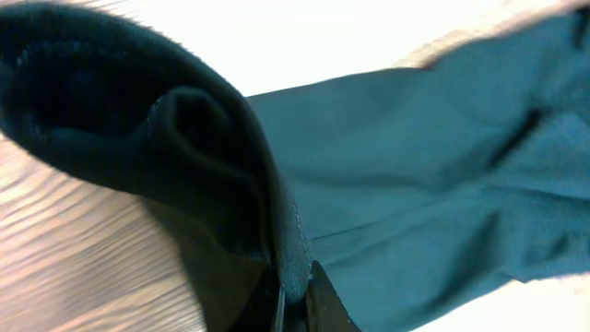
### From the camera's point of view, is pixel (470, 54) or pixel (523, 313) farther away? Answer in a sentence.
Pixel (523, 313) is further.

### pixel (460, 20) further than 4.2 inches from cam
yes

### Give an estimate of the distance between pixel (107, 204) and pixel (284, 52). (Unit: inches) Tell me briefly.
~6.4 inches

